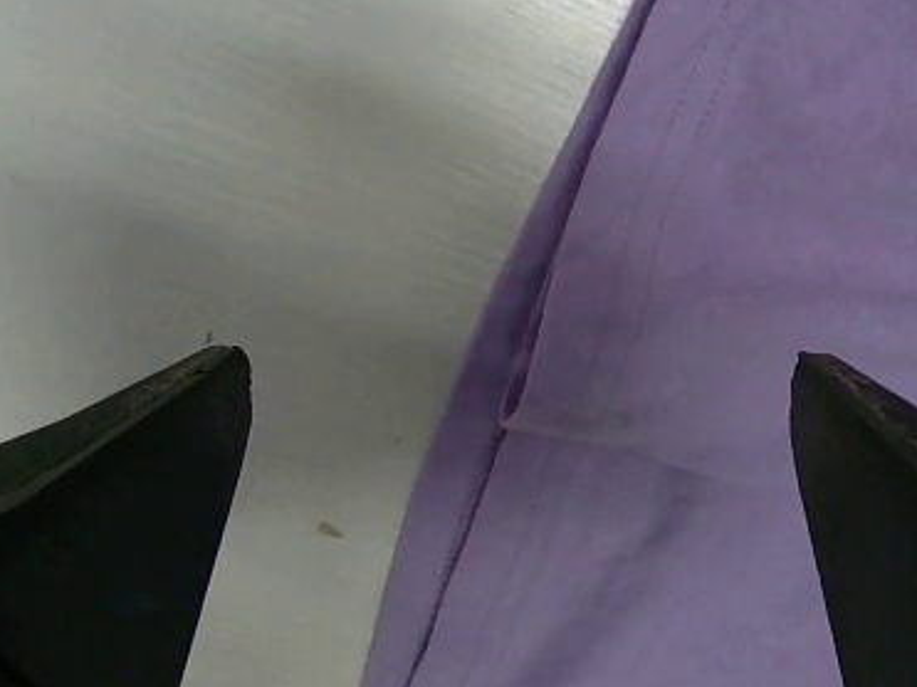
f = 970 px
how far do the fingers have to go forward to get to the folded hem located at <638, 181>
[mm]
Approx. 67 mm.

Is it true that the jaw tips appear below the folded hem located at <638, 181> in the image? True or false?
True.

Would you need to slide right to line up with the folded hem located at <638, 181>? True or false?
True.

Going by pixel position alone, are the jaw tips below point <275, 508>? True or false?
False.

